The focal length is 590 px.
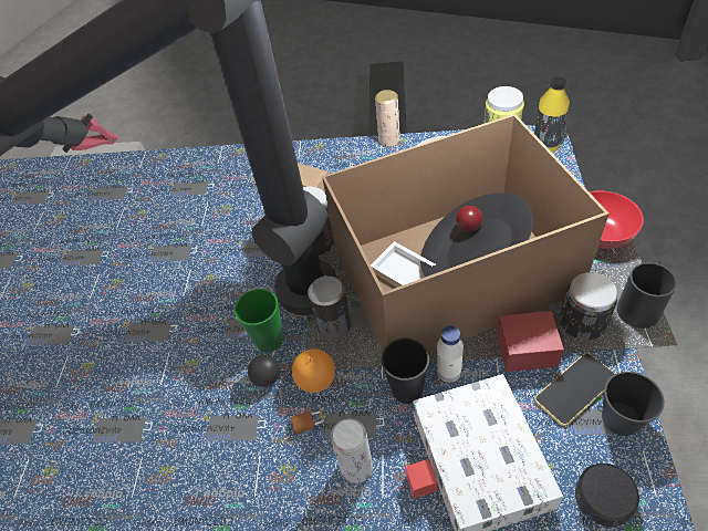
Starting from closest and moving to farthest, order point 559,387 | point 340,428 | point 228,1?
point 228,1
point 340,428
point 559,387

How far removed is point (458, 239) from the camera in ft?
3.957

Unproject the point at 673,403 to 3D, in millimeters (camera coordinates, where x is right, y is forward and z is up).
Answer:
(1049, 1937, -453)

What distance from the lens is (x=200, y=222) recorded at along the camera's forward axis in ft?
4.477

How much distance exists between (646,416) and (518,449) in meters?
0.225

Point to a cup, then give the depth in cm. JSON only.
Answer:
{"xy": [631, 403], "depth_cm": 97.6}

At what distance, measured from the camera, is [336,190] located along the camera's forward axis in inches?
44.27

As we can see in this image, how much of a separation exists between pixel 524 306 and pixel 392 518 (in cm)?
44.4

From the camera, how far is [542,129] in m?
1.356

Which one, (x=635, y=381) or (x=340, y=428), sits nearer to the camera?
(x=340, y=428)

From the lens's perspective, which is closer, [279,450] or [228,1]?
[228,1]

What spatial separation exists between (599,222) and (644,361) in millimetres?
1290

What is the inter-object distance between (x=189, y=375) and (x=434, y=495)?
496mm

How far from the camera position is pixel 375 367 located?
3.540ft

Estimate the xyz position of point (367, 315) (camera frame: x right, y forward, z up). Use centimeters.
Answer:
(2.7, 113.0, -9.6)

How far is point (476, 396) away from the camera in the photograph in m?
0.959

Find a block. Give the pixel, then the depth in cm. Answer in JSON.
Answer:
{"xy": [420, 478], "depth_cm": 90.6}

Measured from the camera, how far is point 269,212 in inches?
38.88

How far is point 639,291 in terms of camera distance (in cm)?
100.9
